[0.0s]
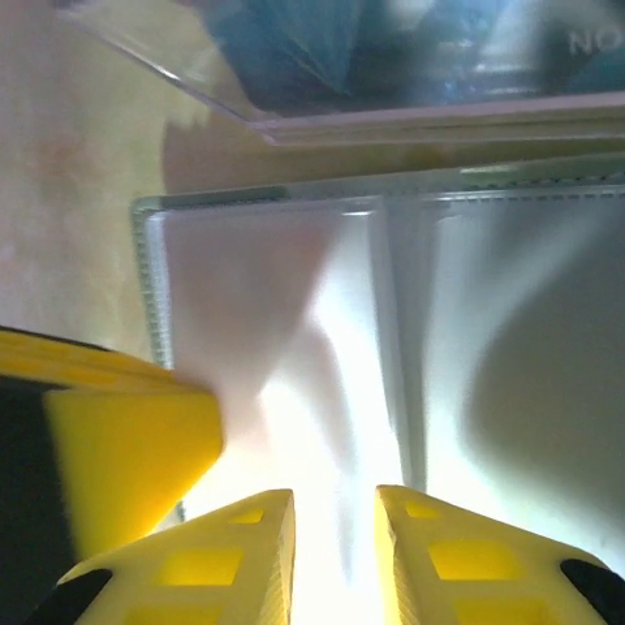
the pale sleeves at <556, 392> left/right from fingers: right by 3.4 cm
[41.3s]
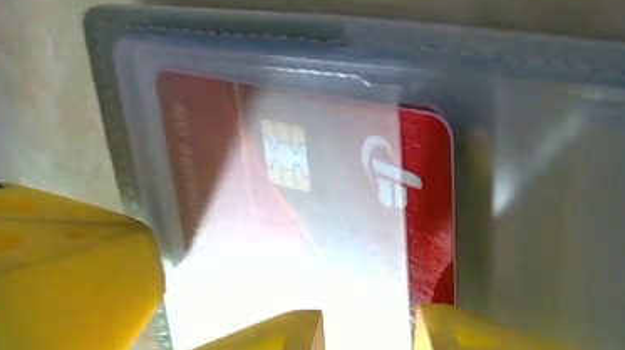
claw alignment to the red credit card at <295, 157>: left by 1.1 cm and up by 2.0 cm
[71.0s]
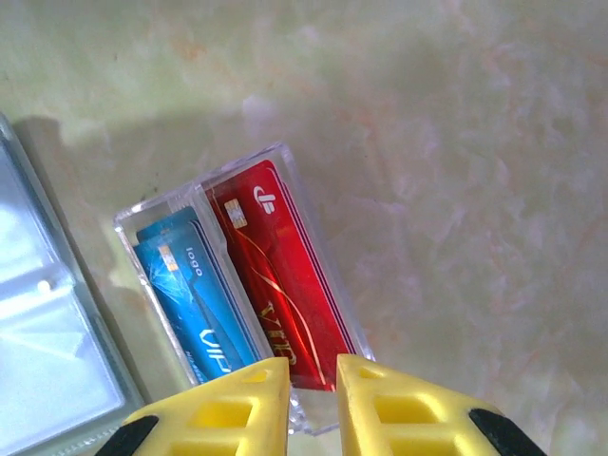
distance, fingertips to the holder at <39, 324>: 14.4 cm
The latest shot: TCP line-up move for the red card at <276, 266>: left by 1.3 cm and up by 0.3 cm
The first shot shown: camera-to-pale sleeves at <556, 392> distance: 7.8 cm
